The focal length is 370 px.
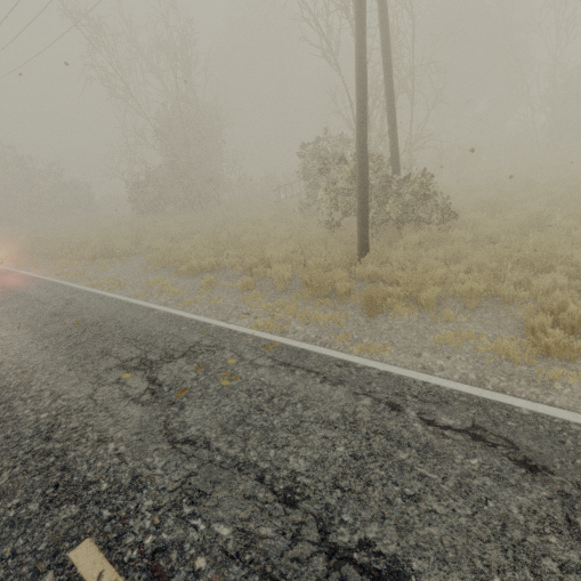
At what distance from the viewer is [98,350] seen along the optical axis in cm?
639

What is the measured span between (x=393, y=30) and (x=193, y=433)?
17.6m

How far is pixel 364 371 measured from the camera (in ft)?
16.0

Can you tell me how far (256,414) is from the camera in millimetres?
4246

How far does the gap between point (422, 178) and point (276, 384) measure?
865 centimetres

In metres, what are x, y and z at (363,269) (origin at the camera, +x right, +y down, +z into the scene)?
(1.64, -0.45, 8.31)

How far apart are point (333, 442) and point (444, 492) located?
1.07m

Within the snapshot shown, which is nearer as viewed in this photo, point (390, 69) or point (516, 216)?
point (390, 69)

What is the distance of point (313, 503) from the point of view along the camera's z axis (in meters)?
3.06

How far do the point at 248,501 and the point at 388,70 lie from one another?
10.6 m

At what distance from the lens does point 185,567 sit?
2690 mm

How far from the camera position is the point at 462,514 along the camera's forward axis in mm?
2848

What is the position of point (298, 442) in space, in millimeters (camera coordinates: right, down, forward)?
(78, 1572, 3757)

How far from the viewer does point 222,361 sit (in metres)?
5.54

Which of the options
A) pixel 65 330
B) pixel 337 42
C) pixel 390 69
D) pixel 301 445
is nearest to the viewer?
pixel 301 445

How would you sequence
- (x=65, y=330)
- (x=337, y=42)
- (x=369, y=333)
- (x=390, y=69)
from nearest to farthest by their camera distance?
(x=369, y=333) < (x=65, y=330) < (x=390, y=69) < (x=337, y=42)

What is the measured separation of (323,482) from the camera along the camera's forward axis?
10.7 ft

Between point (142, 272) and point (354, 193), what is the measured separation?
7390 millimetres

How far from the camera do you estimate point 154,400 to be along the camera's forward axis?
187 inches

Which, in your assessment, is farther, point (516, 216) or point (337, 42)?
point (337, 42)

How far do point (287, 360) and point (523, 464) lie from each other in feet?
9.93

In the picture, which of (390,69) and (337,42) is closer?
(390,69)

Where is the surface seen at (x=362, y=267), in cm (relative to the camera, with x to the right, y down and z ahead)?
(168, -53, 865)
